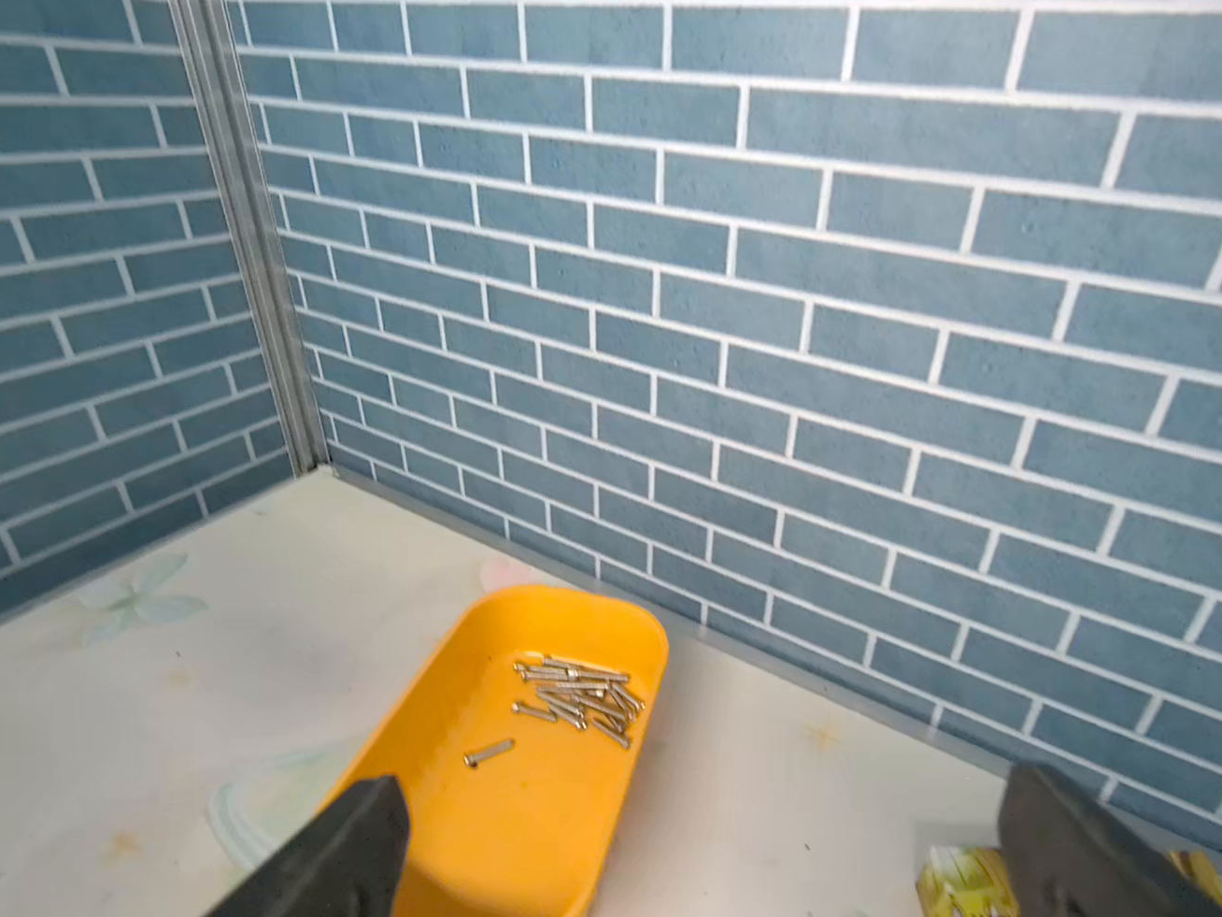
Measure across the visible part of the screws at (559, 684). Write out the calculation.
True size ≈ 11.5 cm
Edges: (514, 665), (637, 717)
Apparent size = √((637 − 514)² + (717 − 665)²) = 134 px
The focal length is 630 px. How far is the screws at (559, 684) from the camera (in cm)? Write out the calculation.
Distance = focal length × true size ÷ apparent size = 630 × 11.5 ÷ 134 = 54.1 cm
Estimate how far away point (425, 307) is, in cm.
64.9
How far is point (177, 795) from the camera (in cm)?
43.5
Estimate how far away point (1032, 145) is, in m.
0.355
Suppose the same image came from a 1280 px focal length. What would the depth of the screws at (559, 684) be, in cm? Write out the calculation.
Distance = focal length × true size ÷ apparent size = 1280 × 11.5 ÷ 134 = 109.9 cm
